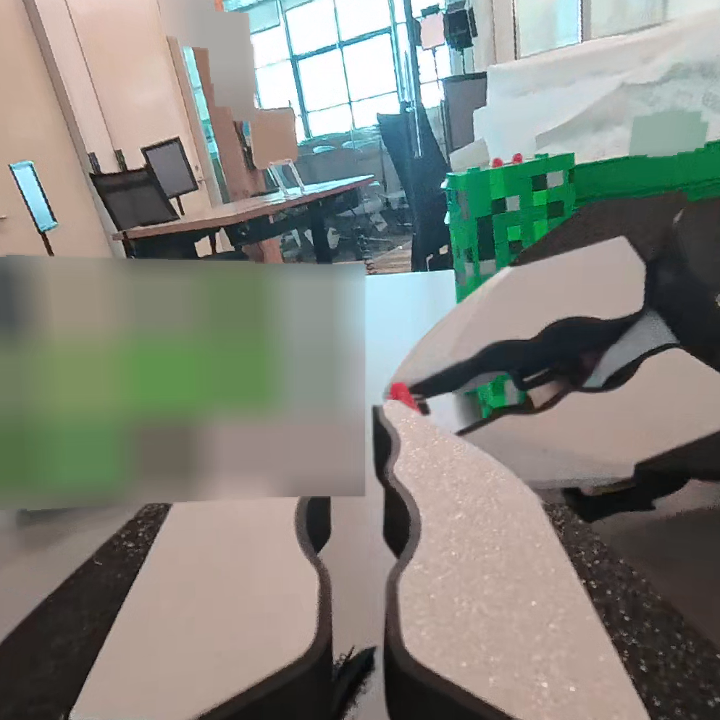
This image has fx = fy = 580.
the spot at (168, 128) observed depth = 511.2 centimeters
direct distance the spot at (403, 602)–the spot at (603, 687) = 2.6 centimeters
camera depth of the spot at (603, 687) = 6.2 centimeters
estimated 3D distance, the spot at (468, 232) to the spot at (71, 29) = 497.1 centimeters
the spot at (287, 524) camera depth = 8.8 centimeters
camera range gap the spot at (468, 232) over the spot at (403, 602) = 28.1 centimeters
